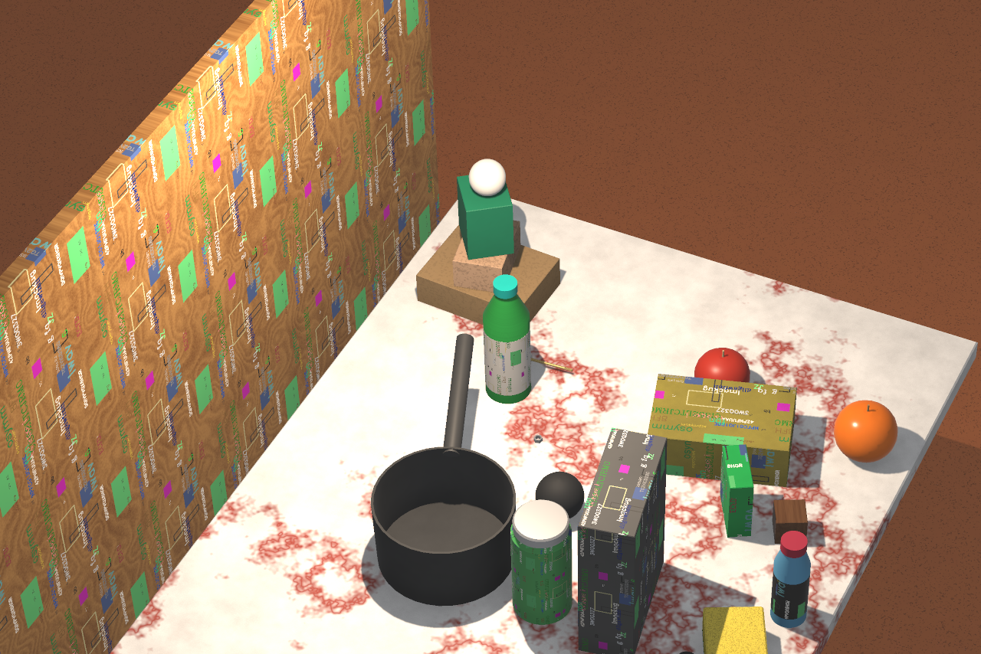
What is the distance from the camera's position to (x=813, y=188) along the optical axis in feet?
15.89

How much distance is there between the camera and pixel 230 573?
3.15m

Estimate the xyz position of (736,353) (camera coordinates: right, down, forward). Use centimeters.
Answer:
(30.7, 3.3, 330.7)

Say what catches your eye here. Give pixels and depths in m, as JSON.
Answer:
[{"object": "box", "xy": [736, 490], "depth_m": 3.109}]

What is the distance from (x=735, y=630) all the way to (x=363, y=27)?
89.4cm

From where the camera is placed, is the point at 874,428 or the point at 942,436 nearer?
the point at 874,428

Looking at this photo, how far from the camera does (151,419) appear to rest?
3.10 meters

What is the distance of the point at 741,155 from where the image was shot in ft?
16.13

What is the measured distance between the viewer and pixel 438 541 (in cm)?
316.8

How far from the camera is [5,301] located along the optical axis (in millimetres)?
2720

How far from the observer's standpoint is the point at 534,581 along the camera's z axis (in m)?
3.02

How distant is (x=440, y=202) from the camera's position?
4.84 m

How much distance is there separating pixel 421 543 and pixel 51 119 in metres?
2.13

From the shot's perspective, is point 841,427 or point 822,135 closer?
point 841,427

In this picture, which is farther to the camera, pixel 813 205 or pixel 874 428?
pixel 813 205

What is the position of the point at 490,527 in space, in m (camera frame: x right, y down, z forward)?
(0.000, 0.241, 3.183)

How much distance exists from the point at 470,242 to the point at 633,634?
61.9cm

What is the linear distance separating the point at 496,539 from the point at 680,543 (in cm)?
24.5
